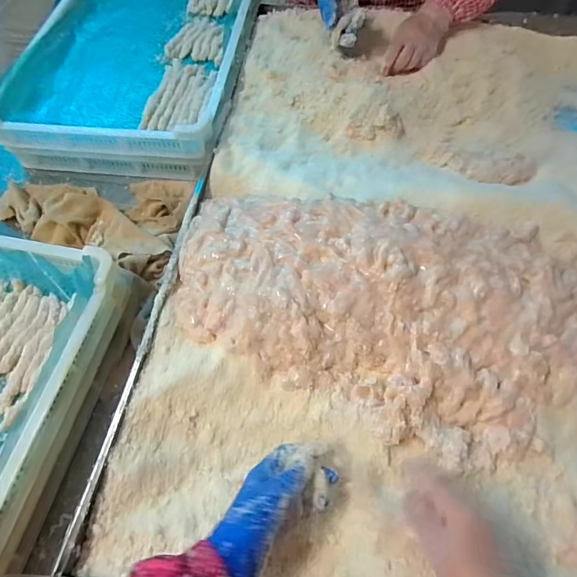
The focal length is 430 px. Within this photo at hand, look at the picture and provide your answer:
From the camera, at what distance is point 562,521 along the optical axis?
18.00 inches

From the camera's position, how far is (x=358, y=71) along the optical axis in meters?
0.808

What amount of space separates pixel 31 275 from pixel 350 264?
42.6 cm

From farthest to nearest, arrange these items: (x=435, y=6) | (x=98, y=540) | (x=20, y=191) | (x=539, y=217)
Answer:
(x=435, y=6), (x=20, y=191), (x=539, y=217), (x=98, y=540)

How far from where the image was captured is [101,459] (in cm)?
45.9

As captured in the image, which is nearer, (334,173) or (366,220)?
(366,220)

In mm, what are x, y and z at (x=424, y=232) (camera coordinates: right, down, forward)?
(169, -71, 546)

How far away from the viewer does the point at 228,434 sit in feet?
1.650

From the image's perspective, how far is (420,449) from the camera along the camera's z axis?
481 mm

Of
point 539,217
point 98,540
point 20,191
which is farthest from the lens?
point 20,191

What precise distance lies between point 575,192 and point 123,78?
2.578ft

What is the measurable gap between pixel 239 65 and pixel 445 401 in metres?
0.677

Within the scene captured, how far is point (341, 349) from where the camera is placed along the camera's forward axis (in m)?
0.516

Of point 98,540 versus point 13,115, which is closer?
point 98,540

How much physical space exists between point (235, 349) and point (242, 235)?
0.157m

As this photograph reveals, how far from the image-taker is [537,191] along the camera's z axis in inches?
25.26

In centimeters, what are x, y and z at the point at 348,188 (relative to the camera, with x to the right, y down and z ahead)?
(8.7, -14.6, 63.5)

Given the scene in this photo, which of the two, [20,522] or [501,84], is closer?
[20,522]

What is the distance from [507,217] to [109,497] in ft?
1.965

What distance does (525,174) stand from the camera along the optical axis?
0.683 meters

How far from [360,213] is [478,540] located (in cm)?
37.6

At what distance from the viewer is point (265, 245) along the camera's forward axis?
554 mm

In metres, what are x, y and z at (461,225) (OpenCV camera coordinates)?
(0.221, -0.081, 0.562)
